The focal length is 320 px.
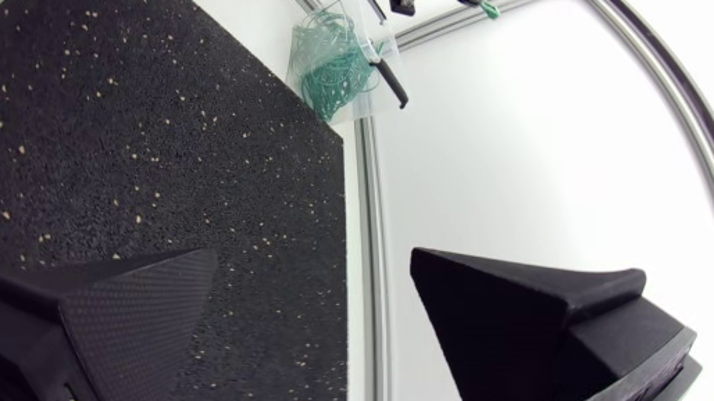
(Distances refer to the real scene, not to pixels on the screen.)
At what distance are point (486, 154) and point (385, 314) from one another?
37.6cm

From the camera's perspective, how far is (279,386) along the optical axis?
320mm

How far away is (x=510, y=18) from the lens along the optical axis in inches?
27.61

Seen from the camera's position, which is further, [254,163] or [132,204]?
[254,163]

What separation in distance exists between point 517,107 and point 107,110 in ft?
2.354

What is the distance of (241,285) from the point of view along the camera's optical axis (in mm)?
318

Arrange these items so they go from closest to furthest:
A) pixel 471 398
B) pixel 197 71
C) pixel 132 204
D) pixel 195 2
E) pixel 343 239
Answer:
pixel 471 398
pixel 132 204
pixel 197 71
pixel 195 2
pixel 343 239

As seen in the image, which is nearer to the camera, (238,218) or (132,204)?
(132,204)

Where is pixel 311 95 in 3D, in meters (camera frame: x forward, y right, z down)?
(0.544, -0.079, -0.191)

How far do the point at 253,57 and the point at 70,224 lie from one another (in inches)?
14.59

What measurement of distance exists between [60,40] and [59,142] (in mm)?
105

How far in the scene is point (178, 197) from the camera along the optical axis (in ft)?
0.892

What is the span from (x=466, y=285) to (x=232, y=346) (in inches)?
11.38

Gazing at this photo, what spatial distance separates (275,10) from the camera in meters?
0.564

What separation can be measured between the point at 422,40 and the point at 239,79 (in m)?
0.625

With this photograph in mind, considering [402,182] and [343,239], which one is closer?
[343,239]

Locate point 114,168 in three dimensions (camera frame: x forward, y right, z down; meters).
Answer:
(0.213, -0.208, -0.024)

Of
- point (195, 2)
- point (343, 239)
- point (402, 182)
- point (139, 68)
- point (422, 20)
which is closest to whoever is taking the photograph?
point (139, 68)

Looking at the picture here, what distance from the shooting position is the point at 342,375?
0.432 m

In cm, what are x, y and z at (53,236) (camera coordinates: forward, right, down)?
(15.1, -22.0, 3.4)

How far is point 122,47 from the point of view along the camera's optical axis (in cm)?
23.0

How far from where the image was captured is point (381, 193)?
69.5 centimetres

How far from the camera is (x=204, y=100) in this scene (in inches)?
12.97
